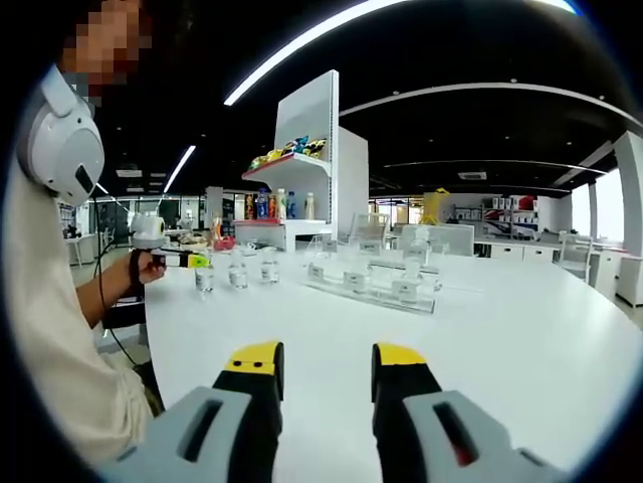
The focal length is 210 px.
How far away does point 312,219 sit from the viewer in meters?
1.34

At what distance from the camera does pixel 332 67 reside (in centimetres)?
200.1

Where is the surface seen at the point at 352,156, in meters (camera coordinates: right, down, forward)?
(0.387, -1.504, 3.502)

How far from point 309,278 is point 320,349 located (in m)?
0.29

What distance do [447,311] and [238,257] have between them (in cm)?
46.7

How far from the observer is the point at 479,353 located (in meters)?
0.19

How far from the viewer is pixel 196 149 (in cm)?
363.9

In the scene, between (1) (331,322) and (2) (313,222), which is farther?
(2) (313,222)

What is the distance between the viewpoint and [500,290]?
1.328 feet

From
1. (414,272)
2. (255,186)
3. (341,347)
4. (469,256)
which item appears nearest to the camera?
(341,347)

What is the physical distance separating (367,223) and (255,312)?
1.96 metres

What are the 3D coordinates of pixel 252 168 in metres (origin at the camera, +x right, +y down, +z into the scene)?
(-0.587, -0.556, 1.460)

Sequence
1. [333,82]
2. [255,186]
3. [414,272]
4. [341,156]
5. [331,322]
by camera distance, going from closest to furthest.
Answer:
1. [331,322]
2. [414,272]
3. [333,82]
4. [341,156]
5. [255,186]

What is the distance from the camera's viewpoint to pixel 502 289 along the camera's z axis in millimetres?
409

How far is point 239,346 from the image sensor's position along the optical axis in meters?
0.23

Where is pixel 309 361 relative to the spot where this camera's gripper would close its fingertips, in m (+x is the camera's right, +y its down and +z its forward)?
(-0.035, 0.083, 0.089)

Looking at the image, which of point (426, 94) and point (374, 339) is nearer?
point (374, 339)

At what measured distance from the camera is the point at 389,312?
35.7 centimetres

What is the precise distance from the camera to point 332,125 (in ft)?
4.18

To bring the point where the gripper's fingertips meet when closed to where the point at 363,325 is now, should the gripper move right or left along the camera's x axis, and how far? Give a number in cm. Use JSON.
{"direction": "right", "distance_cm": 4.1}

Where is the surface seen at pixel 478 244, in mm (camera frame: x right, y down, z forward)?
(1783, 24, 2087)

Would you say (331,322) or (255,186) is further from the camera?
(255,186)

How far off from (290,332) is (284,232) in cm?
84.5

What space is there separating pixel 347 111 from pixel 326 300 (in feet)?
11.05

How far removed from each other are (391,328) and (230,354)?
23.1 centimetres

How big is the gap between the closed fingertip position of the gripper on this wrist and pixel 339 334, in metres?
0.17

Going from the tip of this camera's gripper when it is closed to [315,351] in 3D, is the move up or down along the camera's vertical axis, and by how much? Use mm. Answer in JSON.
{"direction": "down", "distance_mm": 82}
